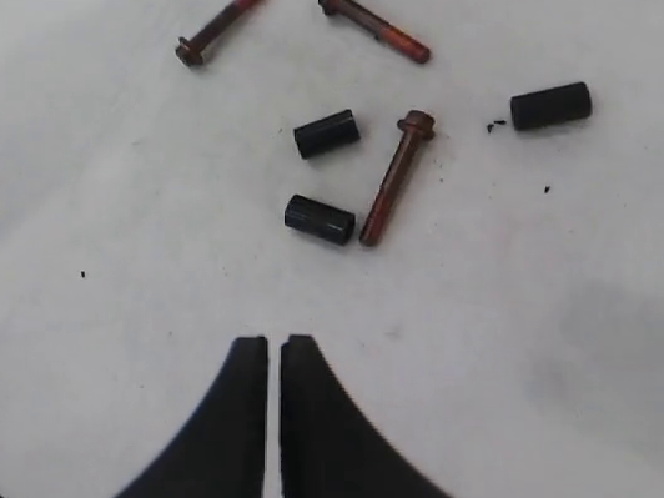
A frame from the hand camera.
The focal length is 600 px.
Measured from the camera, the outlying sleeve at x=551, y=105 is 29.4 cm away.
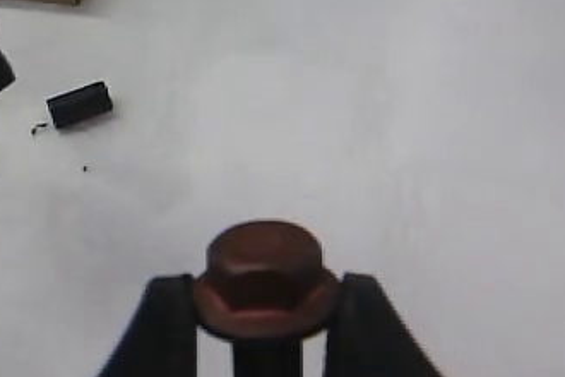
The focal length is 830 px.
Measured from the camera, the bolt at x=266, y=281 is 10.4 cm away.
